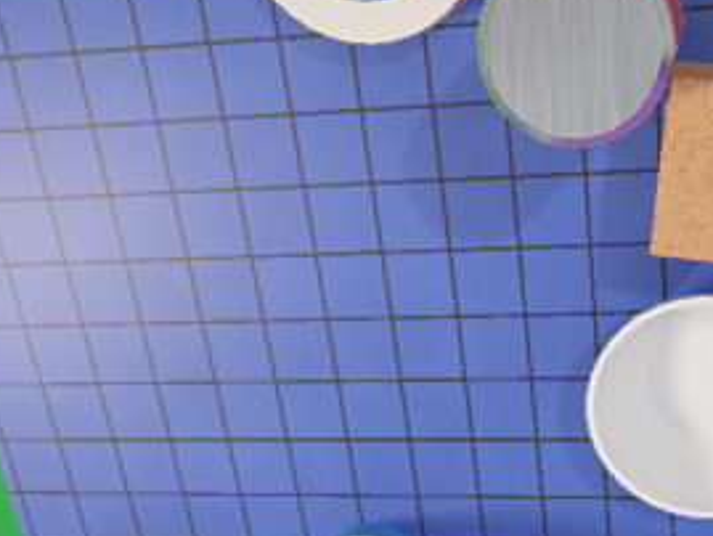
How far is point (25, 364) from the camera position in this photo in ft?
1.95

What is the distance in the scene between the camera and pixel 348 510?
0.56 metres

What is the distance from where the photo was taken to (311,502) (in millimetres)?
563

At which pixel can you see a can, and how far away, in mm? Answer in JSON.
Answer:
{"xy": [579, 41], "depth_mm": 322}

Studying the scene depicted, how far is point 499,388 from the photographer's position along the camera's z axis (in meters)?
0.50

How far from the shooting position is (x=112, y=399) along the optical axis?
0.58 metres

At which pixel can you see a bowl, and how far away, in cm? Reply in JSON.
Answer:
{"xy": [709, 407], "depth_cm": 46.5}

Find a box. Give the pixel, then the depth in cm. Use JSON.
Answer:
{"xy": [706, 160], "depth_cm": 37.9}
